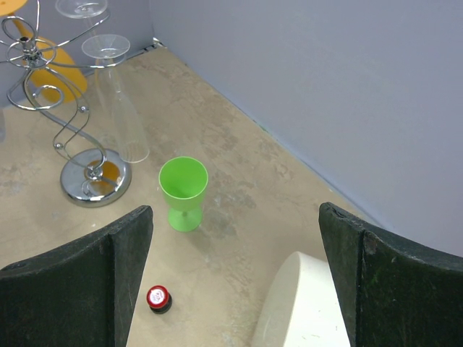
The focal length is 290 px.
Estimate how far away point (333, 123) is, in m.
0.635
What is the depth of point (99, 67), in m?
0.361
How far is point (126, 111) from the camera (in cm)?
45.9
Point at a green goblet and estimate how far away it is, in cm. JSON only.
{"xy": [184, 178], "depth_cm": 53.8}
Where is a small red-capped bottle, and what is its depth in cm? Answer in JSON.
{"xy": [158, 296], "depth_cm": 46.4}
